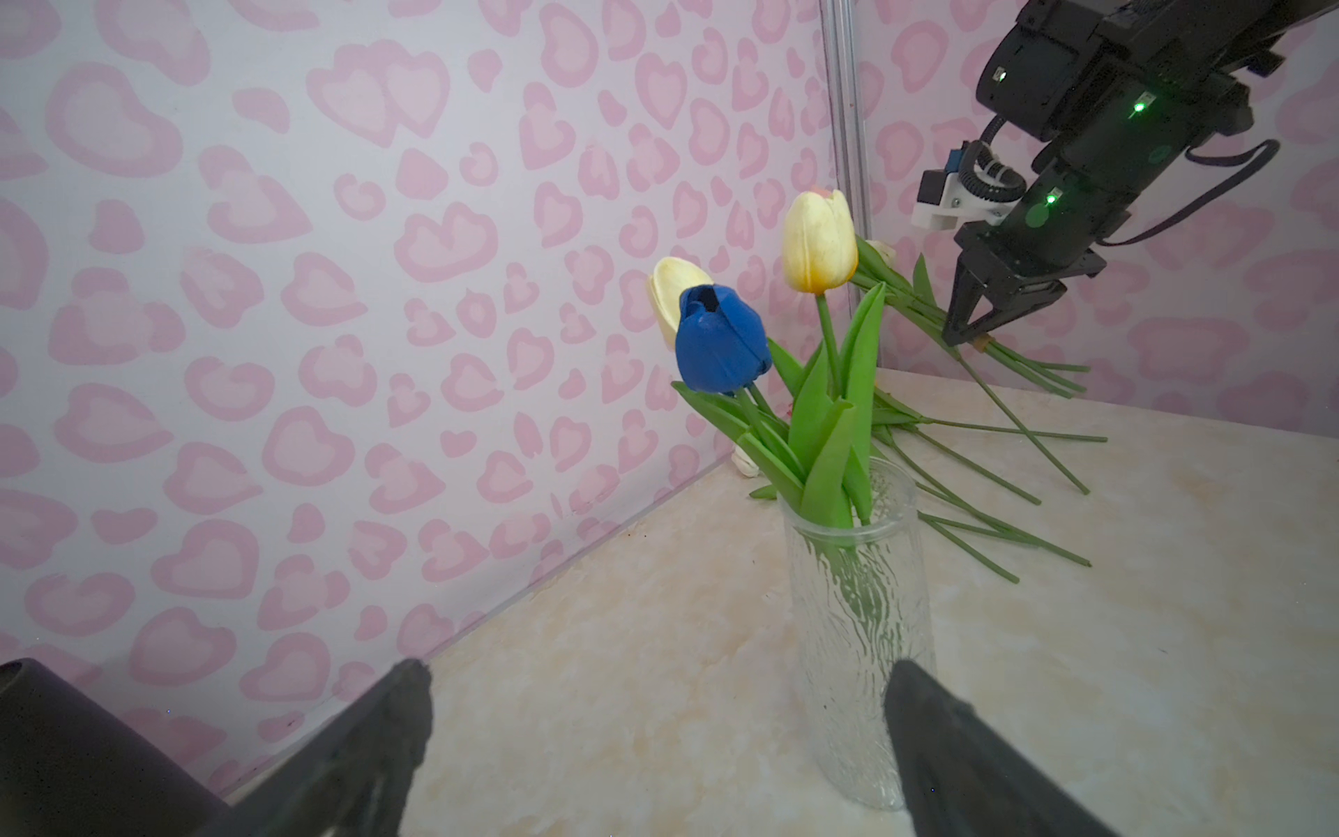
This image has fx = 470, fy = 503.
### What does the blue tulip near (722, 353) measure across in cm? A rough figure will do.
The blue tulip near (722, 353): about 4 cm.

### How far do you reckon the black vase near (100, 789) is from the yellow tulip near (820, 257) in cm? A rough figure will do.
~54 cm

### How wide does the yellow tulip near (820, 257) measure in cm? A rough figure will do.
About 3 cm, judging by the image.

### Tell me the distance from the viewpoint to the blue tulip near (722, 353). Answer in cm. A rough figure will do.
The camera is 18 cm from the blue tulip near (722, 353).

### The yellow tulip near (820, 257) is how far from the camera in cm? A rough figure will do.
Roughly 22 cm.

